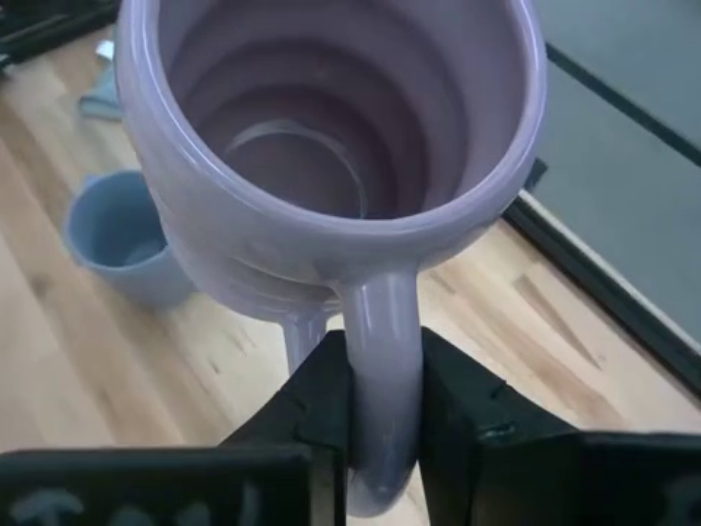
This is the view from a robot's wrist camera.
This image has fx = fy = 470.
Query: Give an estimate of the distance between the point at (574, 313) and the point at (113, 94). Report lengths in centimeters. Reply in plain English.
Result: Straight-line distance, the point at (574, 313) to the point at (113, 94): 52.4 centimeters.
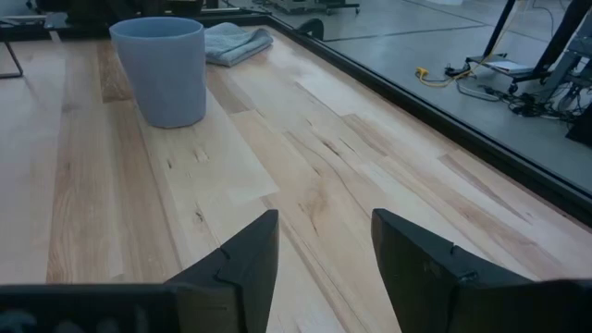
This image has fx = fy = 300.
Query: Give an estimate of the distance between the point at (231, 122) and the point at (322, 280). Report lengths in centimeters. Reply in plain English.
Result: Straight-line distance, the point at (231, 122) to the point at (322, 280): 22.3 centimeters.
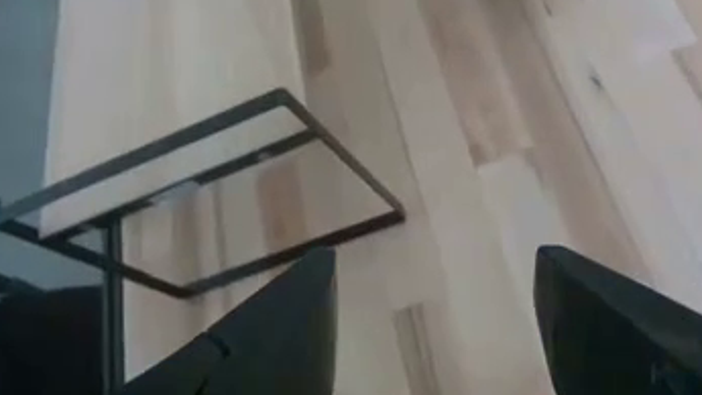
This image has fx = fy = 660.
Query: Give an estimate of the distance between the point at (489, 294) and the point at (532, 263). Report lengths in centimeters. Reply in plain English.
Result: Straight-line distance, the point at (489, 294) to the point at (532, 263): 3.5 centimeters.
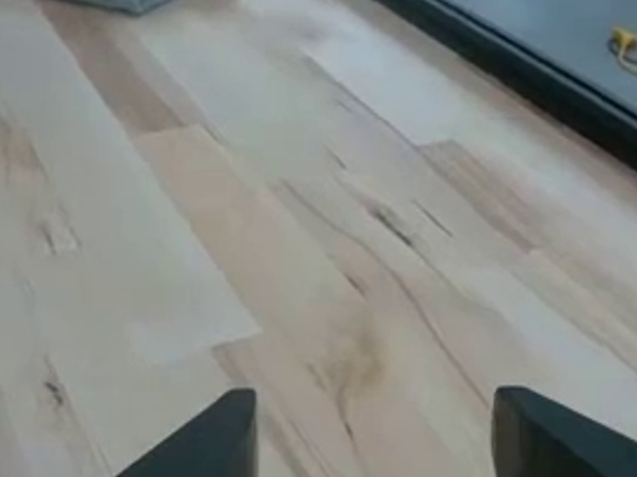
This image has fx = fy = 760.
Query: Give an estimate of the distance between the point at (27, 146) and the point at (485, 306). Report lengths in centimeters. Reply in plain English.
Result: Straight-line distance, the point at (27, 146) to the point at (485, 306): 22.1 centimeters.
